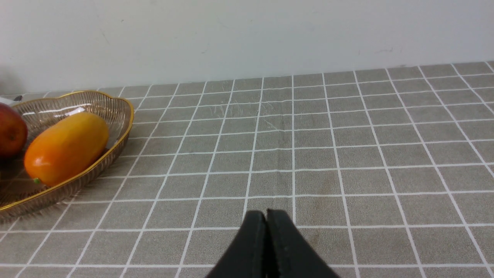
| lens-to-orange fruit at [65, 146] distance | 37.1 cm |
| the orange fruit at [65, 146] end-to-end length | 10.7 cm |
